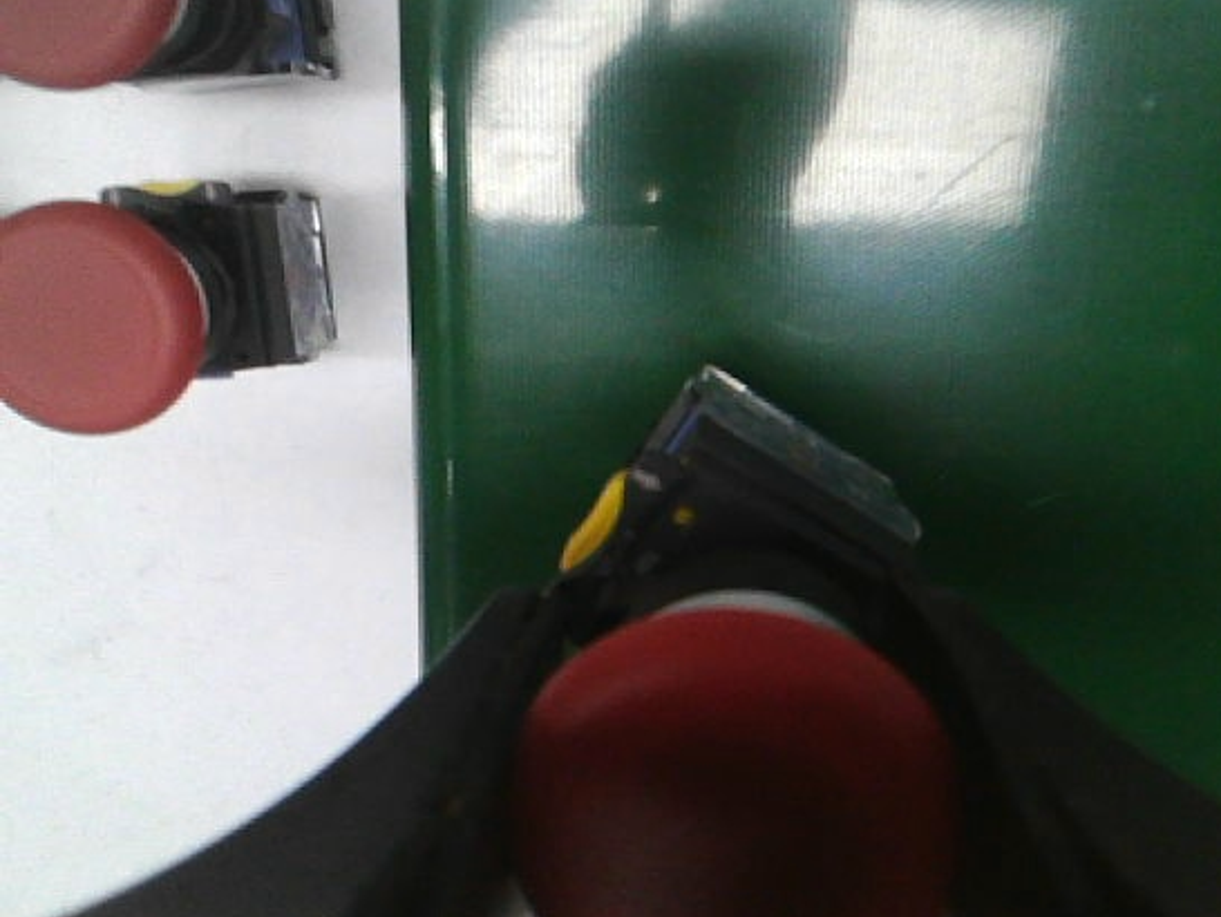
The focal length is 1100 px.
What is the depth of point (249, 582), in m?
0.264
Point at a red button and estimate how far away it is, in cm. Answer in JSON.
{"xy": [101, 303], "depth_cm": 17.3}
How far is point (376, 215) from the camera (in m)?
0.244
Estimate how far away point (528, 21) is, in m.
0.168
